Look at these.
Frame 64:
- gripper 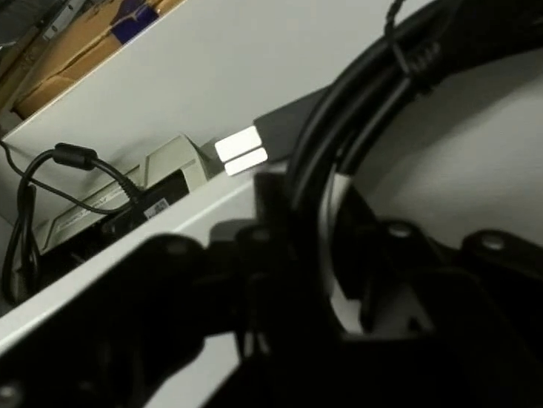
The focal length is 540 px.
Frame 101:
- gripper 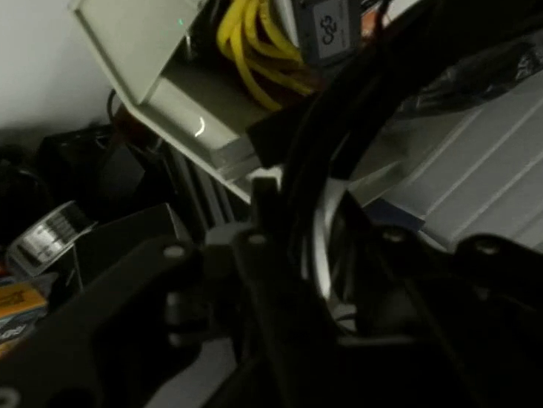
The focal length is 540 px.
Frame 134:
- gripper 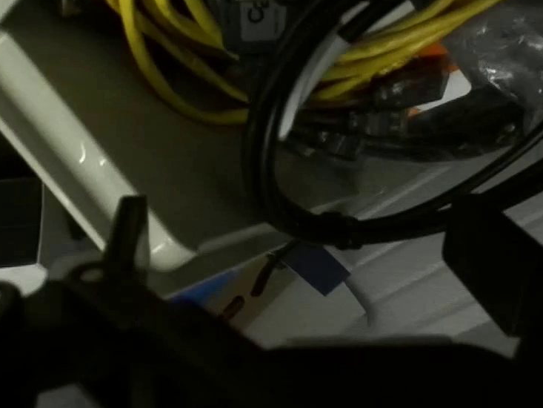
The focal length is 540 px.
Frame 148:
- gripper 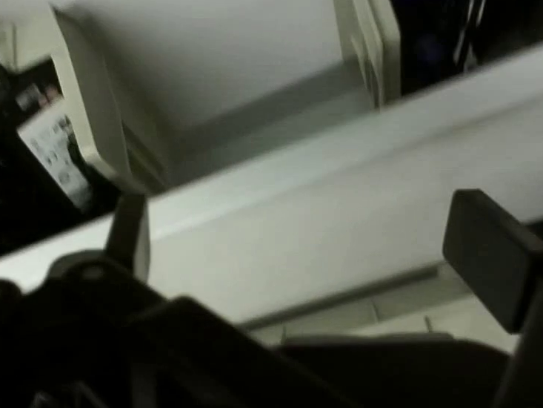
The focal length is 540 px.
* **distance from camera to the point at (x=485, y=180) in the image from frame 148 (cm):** 28.6
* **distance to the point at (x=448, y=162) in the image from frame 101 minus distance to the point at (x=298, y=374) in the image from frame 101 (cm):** 35.1
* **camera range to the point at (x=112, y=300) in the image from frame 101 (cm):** 10.5
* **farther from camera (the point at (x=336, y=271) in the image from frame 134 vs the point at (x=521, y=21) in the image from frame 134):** point at (x=336, y=271) in the image from frame 134
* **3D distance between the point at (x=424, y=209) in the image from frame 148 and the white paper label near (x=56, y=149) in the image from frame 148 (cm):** 28.2
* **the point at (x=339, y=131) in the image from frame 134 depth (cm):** 27.8
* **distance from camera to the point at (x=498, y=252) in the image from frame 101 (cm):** 12.7
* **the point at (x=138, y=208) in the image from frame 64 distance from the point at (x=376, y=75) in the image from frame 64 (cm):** 31.2
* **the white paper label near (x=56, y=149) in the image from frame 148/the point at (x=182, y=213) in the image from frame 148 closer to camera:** point at (x=182, y=213) in the image from frame 148
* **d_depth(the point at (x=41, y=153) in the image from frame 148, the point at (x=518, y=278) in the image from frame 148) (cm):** 28.5
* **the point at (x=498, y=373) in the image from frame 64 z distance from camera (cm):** 8.5
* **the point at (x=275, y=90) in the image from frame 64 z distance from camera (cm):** 48.5
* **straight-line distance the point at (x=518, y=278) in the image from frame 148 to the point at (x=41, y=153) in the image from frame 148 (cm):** 37.8
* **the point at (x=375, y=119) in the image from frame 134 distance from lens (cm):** 28.3
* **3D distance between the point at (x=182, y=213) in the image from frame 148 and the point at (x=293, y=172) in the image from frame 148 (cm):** 5.4
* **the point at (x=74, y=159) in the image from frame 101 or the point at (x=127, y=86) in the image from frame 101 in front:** point at (x=127, y=86) in the image from frame 101
